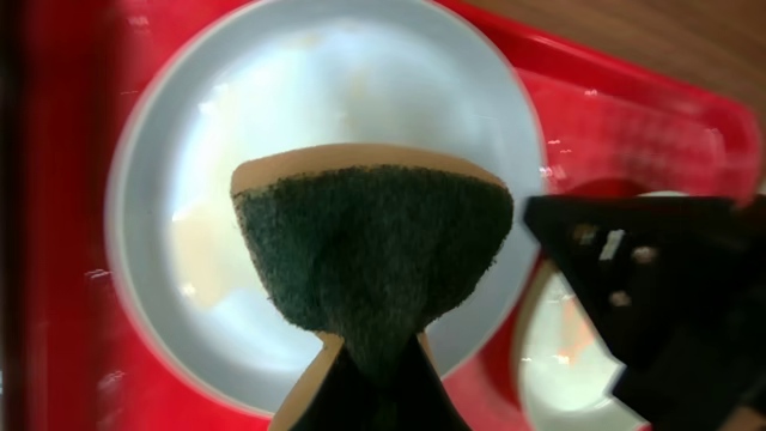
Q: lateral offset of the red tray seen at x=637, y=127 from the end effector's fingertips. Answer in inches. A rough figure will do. 6in right
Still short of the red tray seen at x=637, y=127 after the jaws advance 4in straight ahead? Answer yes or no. Yes
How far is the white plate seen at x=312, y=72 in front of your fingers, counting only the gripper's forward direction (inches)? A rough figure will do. 4in
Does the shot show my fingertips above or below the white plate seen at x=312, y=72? Below
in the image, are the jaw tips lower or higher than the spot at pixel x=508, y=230 Lower
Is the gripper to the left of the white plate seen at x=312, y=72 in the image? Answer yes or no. No
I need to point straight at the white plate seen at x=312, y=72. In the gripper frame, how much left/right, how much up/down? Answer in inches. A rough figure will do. 1in left, 2in up
